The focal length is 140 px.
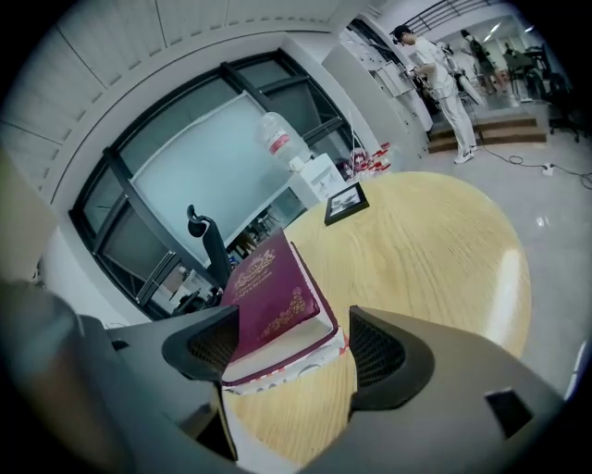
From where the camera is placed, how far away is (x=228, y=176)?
127.9 cm

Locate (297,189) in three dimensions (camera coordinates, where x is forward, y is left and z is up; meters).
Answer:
(1.094, -0.027, 0.398)

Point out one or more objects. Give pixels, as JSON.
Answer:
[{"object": "round wooden table", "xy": [435, 251]}, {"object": "maroon book", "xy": [273, 297]}]

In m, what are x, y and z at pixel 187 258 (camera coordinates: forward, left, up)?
(1.149, 1.020, -0.191)

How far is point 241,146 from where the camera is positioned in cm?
127.4

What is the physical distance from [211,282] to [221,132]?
154.7cm

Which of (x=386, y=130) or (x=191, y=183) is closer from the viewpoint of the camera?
(x=191, y=183)

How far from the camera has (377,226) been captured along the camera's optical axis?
0.735 ft

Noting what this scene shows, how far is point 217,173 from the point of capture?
123.5cm

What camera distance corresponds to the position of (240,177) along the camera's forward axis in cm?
132.5

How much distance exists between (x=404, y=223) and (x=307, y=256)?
19.7 cm

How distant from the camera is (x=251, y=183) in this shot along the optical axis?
1379 mm

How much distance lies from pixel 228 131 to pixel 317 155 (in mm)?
1225

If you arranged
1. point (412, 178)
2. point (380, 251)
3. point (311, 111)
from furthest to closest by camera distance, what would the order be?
point (311, 111) → point (412, 178) → point (380, 251)

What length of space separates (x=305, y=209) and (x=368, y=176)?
81.3 cm

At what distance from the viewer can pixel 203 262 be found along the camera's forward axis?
129.3 cm

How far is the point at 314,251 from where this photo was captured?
0.996 ft
